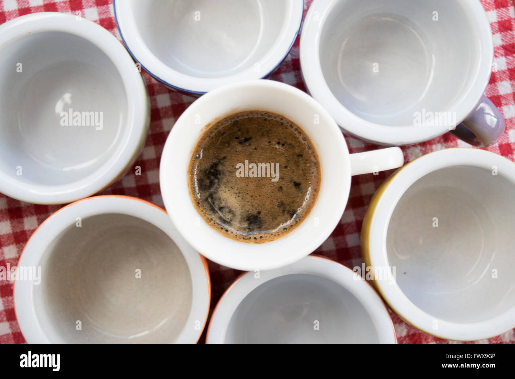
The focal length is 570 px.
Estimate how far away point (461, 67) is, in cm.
21.0
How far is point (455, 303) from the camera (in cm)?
21.5
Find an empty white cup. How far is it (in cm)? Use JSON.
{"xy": [111, 277], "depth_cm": 22.3}
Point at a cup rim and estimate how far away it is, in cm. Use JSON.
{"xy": [101, 209], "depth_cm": 19.7}
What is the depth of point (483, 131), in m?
0.204
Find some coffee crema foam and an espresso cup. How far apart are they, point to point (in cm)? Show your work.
Coffee crema foam: at (250, 192), depth ~ 20.1 cm
Espresso cup: at (328, 164), depth ~ 18.6 cm
Gap in the image plane ~ 2.7 cm
Depth gap = 20.1 - 18.6 = 1.5 cm
Straight-line distance = sqrt(gap in the image plane**2 + depth gap**2) = sqrt(2.7**2 + 1.5**2) = 3.1 cm
